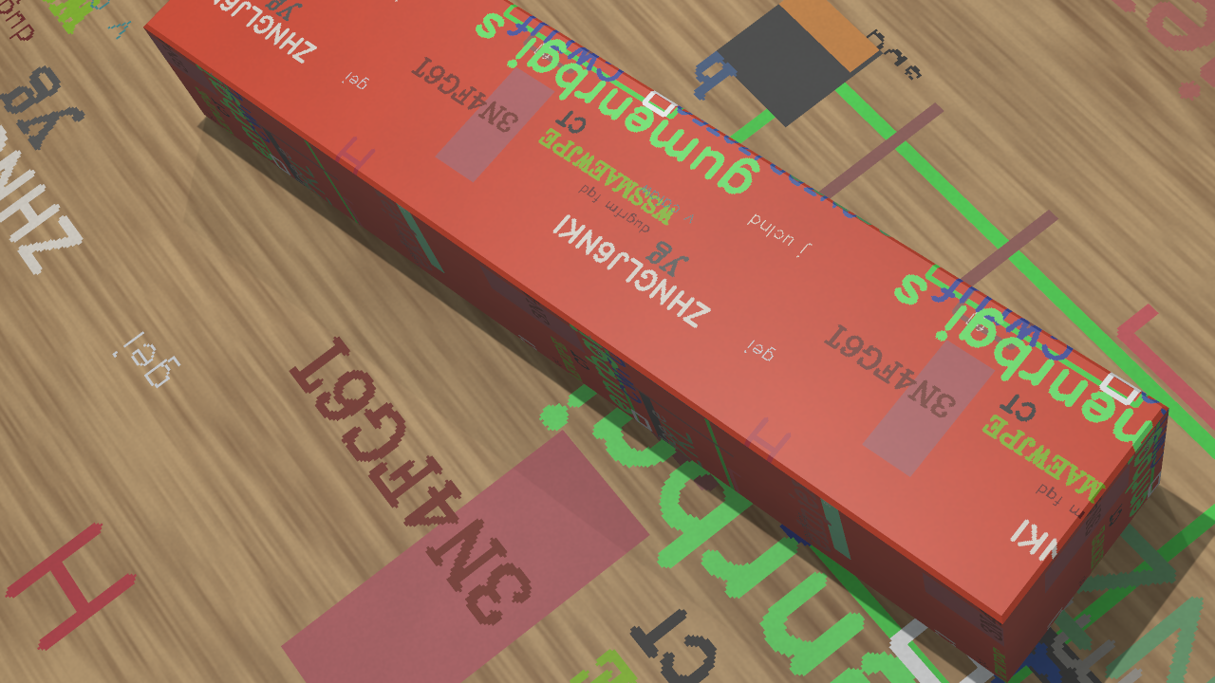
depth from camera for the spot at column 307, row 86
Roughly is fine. 385mm
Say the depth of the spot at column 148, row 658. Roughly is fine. 378mm
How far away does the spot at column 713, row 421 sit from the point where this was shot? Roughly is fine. 340mm
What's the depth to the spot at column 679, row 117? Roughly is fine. 366mm
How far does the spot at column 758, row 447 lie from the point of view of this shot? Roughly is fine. 335mm
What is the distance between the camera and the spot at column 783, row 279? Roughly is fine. 348mm
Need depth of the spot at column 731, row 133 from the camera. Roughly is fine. 403mm
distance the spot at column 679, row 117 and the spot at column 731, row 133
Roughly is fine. 38mm
